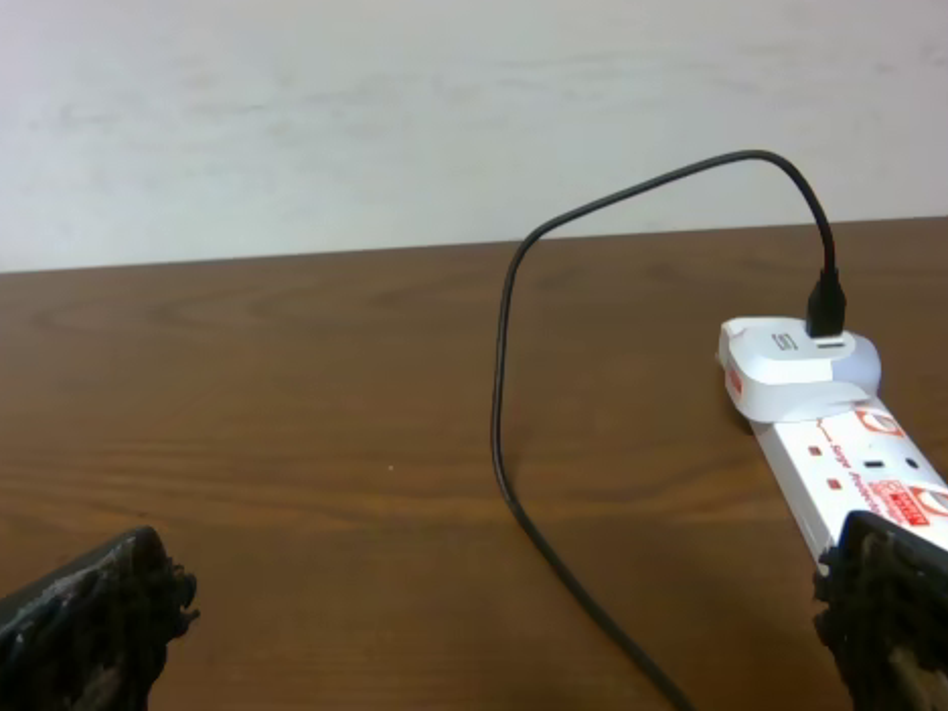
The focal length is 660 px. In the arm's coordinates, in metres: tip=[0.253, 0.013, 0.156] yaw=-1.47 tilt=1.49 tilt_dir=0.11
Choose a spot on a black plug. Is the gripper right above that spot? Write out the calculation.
Black plug: pixel (827, 302)
Spot straight below the gripper: below the picture
Error right in the picture ~ 0.159 m
Error up in the picture ~ 0.228 m
Picture right, in the arm's axes = (cos(yaw), sin(yaw)) = (cos(-1.47), sin(-1.47)) = (0.101, -0.995)
Picture up, in the arm's axes = (-sin(yaw), cos(yaw)) = (0.995, 0.101)
Move = error right * picture right + error up * picture up = 0.159 * (0.101, -0.995) + 0.228 * (0.995, 0.101) = (0.243, -0.135) m
Target = tip + move = (0.253, 0.013) + (0.243, -0.135) = (0.496, -0.122) m
Distance to move = sqrt(0.243**2 + (-0.135)**2) = 0.278 m
Lined up (within 0.02 m)? 0.278 >= 0.02, so no
